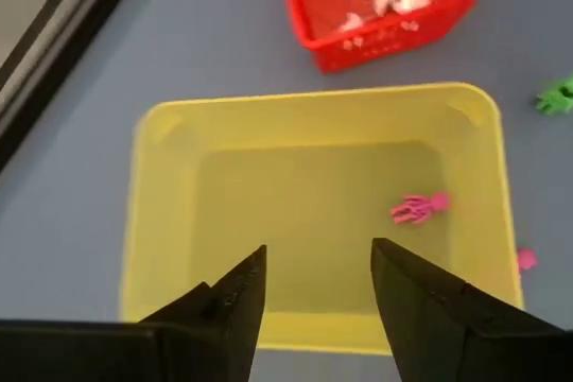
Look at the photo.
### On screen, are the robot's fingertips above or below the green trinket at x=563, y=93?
below

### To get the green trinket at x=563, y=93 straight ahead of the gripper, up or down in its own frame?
up

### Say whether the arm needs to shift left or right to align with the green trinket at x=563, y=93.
right

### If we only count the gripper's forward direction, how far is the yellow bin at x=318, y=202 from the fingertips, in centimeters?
roughly 12.0 cm

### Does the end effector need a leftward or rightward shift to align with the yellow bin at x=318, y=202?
right

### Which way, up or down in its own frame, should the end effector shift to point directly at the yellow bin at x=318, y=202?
down

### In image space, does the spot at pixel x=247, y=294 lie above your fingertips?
no

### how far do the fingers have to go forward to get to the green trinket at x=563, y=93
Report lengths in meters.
roughly 0.111 m

